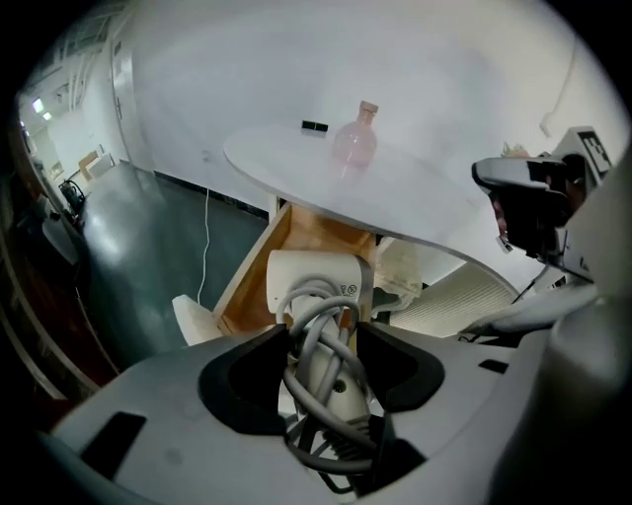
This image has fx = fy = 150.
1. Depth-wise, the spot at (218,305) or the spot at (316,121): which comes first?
spot at (218,305)
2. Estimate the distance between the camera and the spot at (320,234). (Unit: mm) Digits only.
374
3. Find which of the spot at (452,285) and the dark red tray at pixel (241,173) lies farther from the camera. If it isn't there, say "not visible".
not visible
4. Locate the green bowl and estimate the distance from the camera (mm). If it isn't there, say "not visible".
not visible
